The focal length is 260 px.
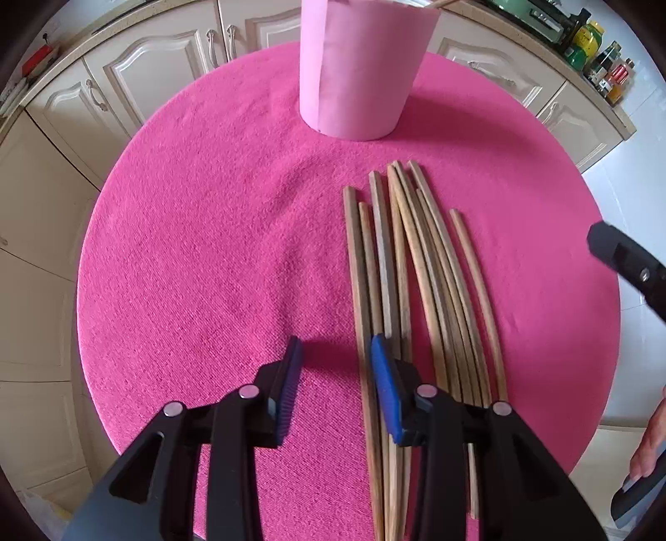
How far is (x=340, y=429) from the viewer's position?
0.393 feet

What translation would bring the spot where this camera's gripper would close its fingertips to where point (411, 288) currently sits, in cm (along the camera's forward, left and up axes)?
(1.2, -4.4, 3.0)

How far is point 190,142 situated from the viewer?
0.157m

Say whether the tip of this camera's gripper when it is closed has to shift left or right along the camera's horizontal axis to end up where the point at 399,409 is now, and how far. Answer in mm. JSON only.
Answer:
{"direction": "right", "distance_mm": 21}

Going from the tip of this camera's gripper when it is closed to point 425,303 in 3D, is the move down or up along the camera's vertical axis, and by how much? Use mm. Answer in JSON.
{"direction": "up", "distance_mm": 21}

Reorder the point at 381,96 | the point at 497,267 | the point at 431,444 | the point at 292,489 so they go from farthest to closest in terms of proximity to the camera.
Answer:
the point at 497,267 > the point at 381,96 > the point at 292,489 > the point at 431,444

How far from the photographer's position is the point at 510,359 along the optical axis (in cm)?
13.7

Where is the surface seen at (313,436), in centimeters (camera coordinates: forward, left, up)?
(11.7, 1.1, -8.3)

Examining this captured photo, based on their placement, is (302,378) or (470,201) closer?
(302,378)

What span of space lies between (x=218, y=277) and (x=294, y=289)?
44 mm

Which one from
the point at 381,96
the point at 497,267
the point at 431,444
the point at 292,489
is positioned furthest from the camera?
the point at 497,267

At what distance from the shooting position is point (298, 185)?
153 millimetres

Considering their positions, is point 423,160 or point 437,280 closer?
point 437,280

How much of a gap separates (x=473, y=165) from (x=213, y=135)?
210 millimetres

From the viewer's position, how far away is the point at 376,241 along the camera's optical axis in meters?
0.147

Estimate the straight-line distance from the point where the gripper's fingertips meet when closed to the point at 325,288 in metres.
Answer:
0.031

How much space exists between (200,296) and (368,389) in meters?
0.105

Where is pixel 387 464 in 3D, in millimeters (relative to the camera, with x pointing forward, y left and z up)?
(113, -29, -102)

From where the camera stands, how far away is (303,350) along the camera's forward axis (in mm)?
129

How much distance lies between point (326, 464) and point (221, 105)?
0.899 feet

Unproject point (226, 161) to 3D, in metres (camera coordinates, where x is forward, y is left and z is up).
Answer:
(0.154, 0.076, 0.082)

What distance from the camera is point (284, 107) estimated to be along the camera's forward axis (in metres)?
0.171

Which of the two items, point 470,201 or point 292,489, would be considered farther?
point 470,201

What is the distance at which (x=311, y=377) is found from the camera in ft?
0.413

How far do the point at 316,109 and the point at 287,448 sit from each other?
0.211m

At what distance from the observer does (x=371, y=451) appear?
11.4 centimetres

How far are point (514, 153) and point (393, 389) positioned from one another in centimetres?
25.6
